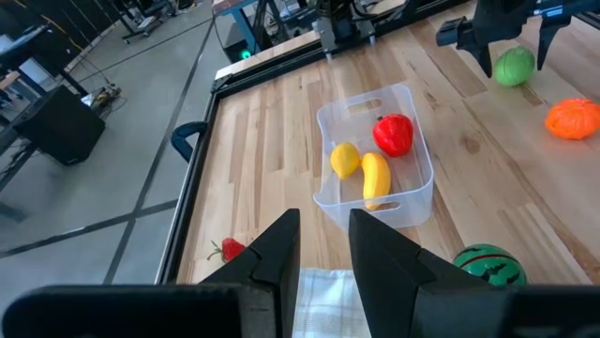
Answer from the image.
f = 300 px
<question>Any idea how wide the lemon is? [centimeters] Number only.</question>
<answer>5</answer>
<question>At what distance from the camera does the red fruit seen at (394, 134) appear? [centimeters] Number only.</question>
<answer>44</answer>
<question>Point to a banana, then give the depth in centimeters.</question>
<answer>(376, 178), 42 centimeters</answer>
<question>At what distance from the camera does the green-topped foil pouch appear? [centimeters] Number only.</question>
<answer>Green-topped foil pouch not found</answer>
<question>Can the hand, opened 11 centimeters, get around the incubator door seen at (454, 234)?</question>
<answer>No incubator door visible</answer>
